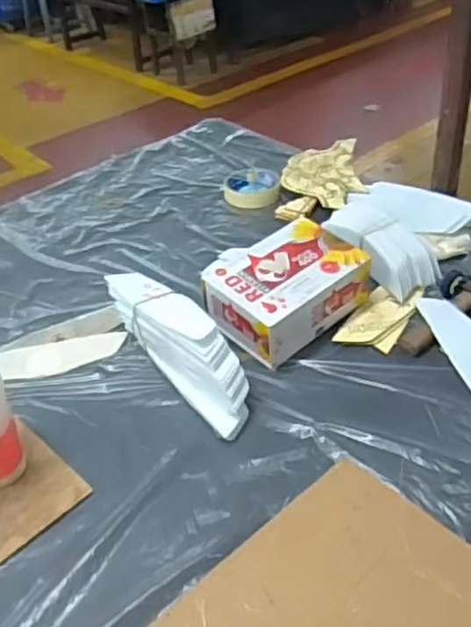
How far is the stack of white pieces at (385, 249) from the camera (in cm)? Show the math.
Edge pixels: (344, 205), (426, 287)
Physical size ≈ 14.4 cm
Size in pixels = √((426 - 344)² + (287 - 205)²) = 116 px
Focal length ≈ 640 px
Depth = focal length · physical size / size in pixels = 640 · 14.4 / 116 = 79.4 cm
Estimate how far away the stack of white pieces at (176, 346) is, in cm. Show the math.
Edge pixels: (105, 276), (239, 432)
Physical size ≈ 21.1 cm
Size in pixels = √((239 - 105)² + (432 - 276)²) = 206 px
Depth = focal length · physical size / size in pixels = 640 · 21.1 / 206 = 65.6 cm
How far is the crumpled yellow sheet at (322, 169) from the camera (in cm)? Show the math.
Edge pixels: (281, 185), (364, 186)
Physical size ≈ 13.1 cm
Size in pixels = √((364 - 281)² + (186 - 185)²) = 83 px
Depth = focal length · physical size / size in pixels = 640 · 13.1 / 83 = 101.0 cm
